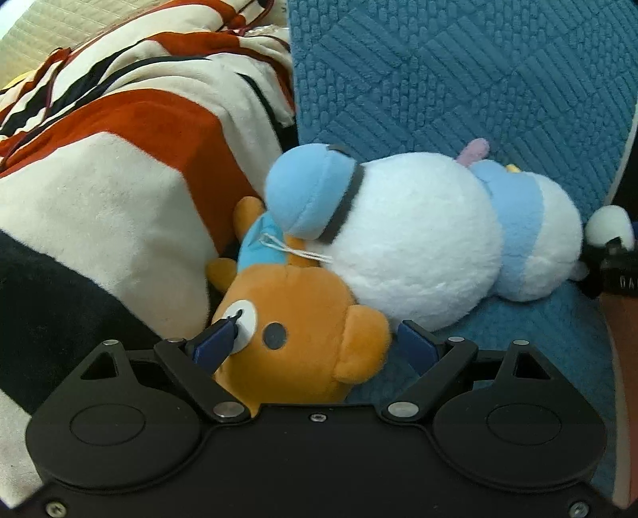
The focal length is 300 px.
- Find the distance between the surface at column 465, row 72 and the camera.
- 21 centimeters
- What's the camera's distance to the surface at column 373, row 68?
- 23 centimeters
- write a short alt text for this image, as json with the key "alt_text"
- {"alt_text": "a black gripper over plush toys lying on a textured blue surface beside a striped blanket"}
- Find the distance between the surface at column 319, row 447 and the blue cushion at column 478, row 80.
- 28 centimeters
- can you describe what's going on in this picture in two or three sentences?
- a black two-fingered gripper is reaching in over an orange plush toy lying face up, next to a fluffy white and light blue plush. they're resting on a blue surface with a woven-looking texture. a bunched-up blanket in white, black and rust orange covers the left side.
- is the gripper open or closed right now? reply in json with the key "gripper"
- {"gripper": "open"}
